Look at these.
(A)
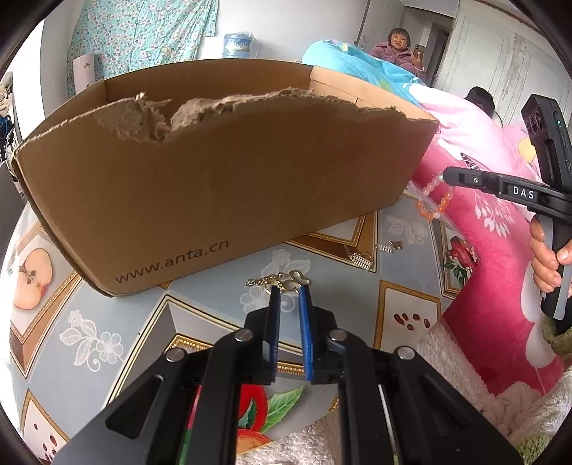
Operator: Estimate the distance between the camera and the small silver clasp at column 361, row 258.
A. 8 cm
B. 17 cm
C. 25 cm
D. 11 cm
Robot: B
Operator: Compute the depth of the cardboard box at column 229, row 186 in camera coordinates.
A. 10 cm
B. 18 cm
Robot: A
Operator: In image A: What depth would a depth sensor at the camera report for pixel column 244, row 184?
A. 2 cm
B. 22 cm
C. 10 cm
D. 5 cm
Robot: C
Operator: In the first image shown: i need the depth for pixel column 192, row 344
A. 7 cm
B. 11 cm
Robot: B
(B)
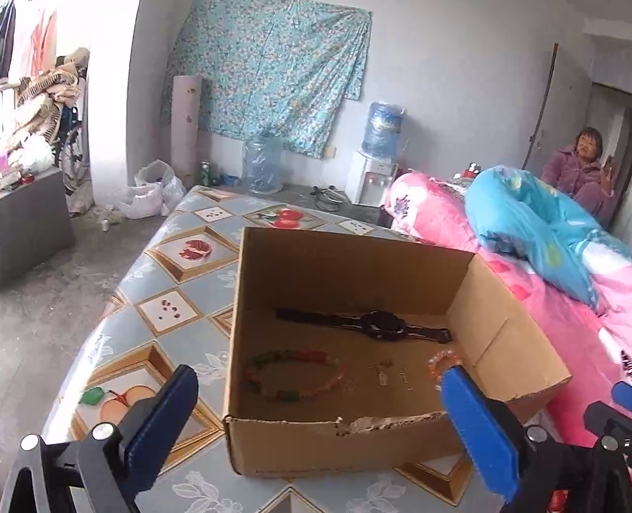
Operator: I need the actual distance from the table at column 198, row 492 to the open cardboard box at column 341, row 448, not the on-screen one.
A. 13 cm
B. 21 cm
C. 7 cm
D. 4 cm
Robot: A
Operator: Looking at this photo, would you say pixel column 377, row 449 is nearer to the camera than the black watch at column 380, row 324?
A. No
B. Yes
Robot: B
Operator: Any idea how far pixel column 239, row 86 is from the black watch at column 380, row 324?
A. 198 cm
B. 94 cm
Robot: A
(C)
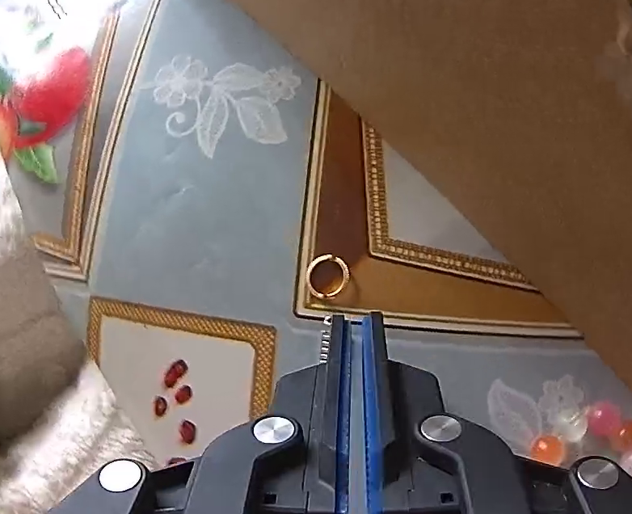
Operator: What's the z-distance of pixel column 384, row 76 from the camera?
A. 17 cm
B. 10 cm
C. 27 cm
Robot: B
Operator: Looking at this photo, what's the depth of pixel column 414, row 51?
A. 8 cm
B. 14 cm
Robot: A
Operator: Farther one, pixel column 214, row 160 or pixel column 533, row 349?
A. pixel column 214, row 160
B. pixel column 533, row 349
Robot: A
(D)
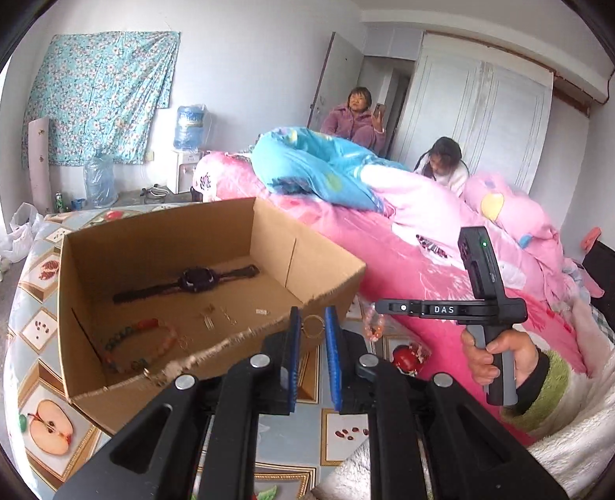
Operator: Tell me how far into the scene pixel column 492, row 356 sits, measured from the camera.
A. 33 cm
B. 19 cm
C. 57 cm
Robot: B
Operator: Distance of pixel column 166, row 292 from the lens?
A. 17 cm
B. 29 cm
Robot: B
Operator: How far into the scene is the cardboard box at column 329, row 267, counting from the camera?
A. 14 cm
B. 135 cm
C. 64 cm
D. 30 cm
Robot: D
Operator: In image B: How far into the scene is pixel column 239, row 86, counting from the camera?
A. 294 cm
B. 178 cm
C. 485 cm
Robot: B
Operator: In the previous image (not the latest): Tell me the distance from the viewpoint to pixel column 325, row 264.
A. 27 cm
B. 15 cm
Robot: B
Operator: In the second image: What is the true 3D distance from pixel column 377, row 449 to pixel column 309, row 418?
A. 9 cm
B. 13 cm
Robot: A
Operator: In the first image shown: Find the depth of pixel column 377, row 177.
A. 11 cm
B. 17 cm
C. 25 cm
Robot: B
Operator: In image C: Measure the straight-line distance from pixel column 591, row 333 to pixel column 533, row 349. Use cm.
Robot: 2 cm
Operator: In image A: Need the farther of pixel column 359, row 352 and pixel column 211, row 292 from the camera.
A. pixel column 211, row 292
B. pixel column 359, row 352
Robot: A
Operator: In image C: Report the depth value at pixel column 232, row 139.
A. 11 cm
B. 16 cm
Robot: B
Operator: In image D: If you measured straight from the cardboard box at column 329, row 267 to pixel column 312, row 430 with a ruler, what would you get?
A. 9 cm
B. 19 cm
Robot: B
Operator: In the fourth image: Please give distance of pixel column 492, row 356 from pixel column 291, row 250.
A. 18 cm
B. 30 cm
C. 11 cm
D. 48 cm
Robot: B
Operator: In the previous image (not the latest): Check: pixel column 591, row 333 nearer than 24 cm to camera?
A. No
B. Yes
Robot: B
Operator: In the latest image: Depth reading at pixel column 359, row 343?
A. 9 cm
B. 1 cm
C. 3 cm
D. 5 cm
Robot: A
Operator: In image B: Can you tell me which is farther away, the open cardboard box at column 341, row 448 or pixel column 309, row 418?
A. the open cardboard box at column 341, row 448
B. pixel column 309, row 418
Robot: B
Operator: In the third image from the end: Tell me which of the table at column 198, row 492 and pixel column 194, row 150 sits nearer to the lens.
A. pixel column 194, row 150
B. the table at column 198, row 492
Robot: B
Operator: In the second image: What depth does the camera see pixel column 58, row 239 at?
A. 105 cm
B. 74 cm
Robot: A
